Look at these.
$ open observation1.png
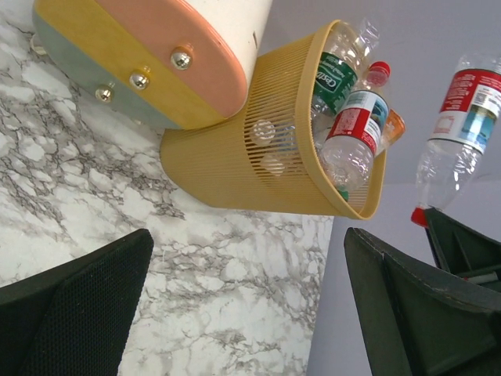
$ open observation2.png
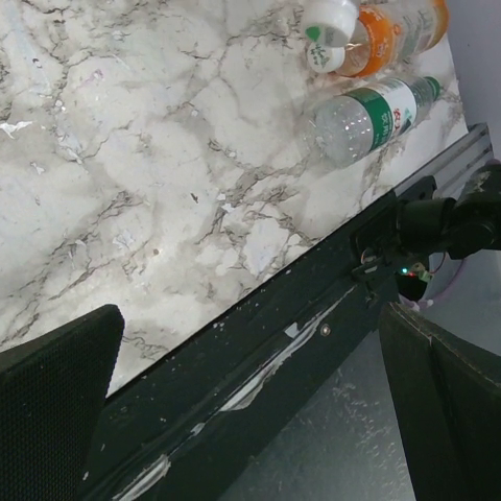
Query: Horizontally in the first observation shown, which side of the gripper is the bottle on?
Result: right
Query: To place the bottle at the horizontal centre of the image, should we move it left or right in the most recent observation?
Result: left
